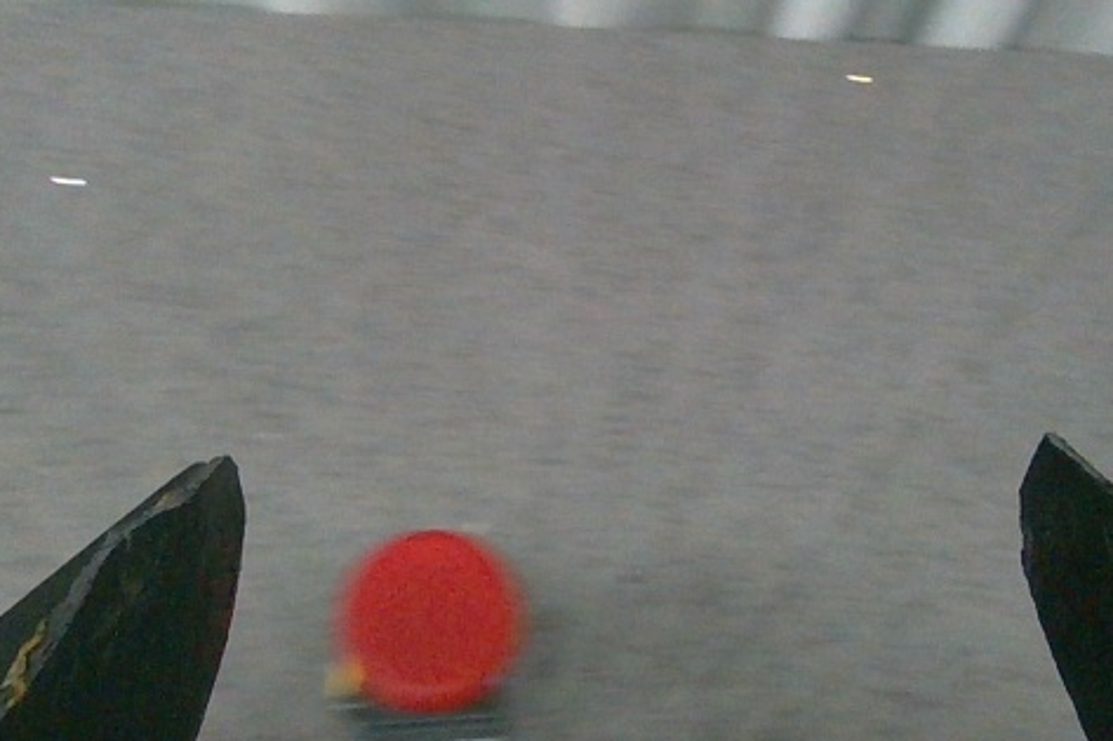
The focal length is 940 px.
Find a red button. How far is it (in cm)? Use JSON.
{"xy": [431, 615], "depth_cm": 19.4}
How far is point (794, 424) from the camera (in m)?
0.324
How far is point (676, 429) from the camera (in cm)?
31.8
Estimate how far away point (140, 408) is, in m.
0.306
